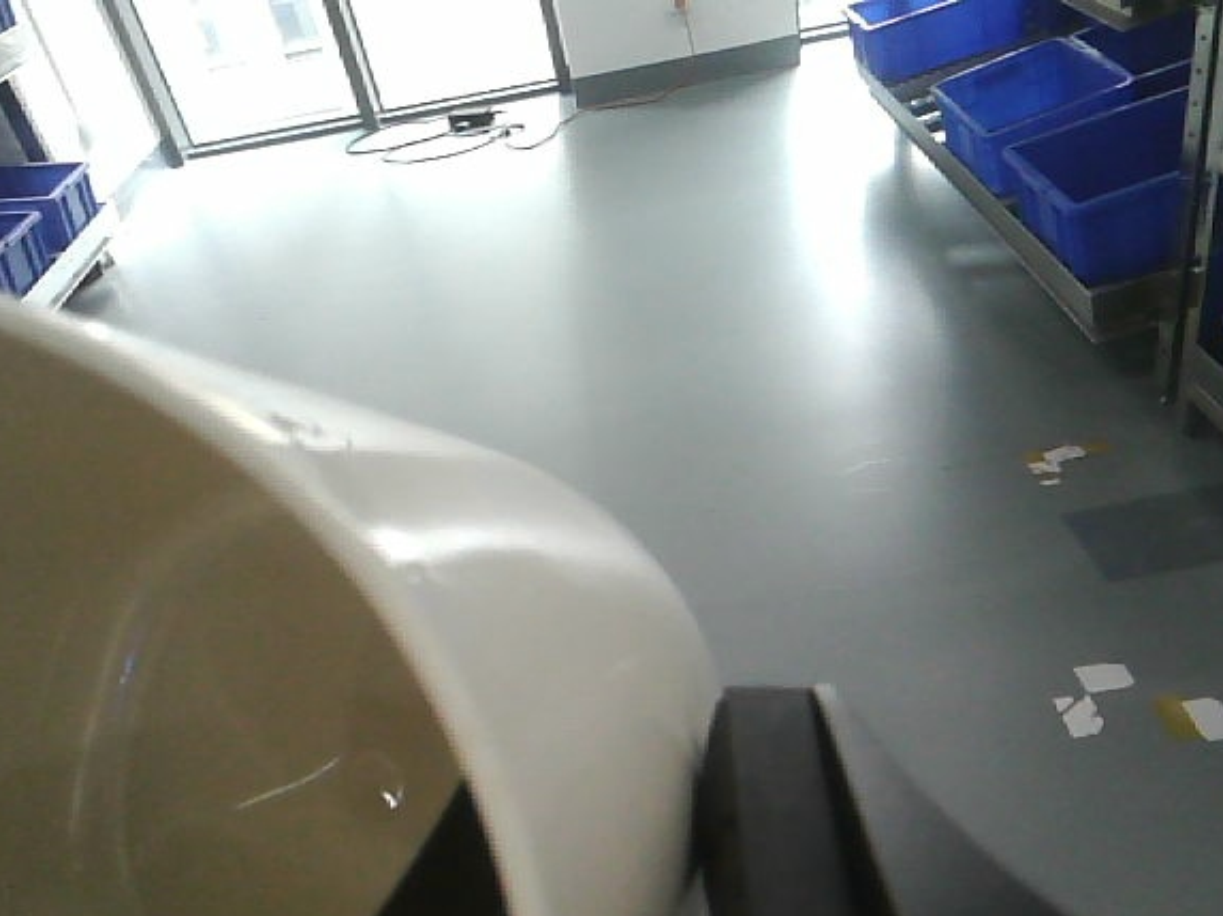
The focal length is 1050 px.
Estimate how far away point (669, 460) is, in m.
2.047
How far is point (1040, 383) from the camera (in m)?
2.023
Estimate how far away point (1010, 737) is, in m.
1.363
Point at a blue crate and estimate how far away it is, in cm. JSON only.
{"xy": [1036, 90], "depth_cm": 242.9}
